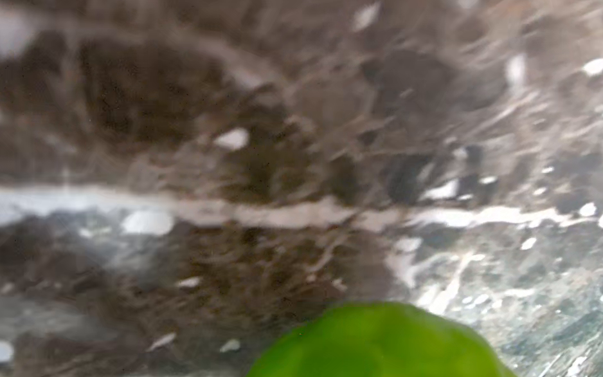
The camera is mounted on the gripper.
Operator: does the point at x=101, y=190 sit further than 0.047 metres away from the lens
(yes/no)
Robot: yes
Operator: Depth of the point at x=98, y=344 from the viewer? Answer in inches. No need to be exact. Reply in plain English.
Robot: Relative to the camera, the point at x=98, y=344 sits at a depth of 4 inches.
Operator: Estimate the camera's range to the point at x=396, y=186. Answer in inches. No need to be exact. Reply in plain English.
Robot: The point at x=396, y=186 is at a depth of 4 inches.
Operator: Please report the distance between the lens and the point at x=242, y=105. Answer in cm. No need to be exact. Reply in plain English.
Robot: Looking through the camera, the point at x=242, y=105 is about 8 centimetres away.
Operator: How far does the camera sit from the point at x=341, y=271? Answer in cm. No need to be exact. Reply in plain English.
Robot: In this image, the depth of the point at x=341, y=271 is roughly 11 centimetres.
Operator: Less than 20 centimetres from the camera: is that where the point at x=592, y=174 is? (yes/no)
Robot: yes
